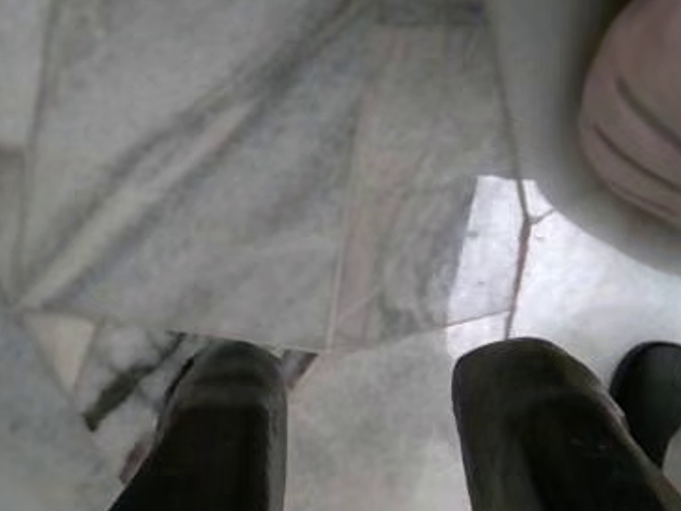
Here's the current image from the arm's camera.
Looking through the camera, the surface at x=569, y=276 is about 61.2 centimetres away.
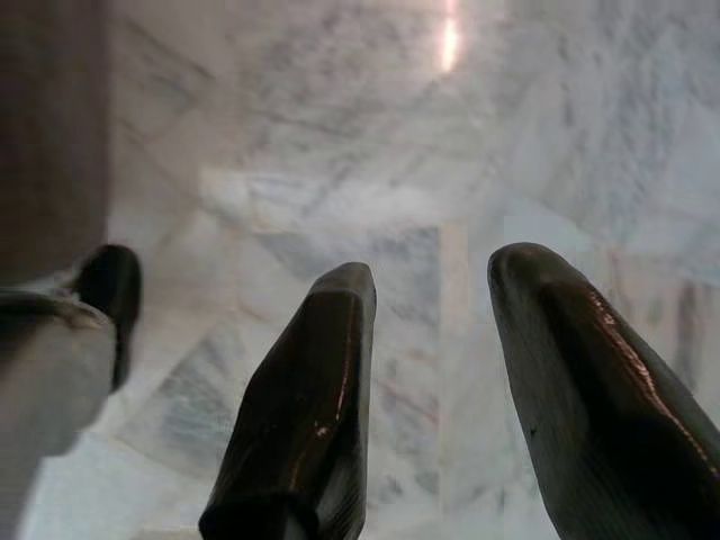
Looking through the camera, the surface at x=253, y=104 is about 62.5 centimetres away.
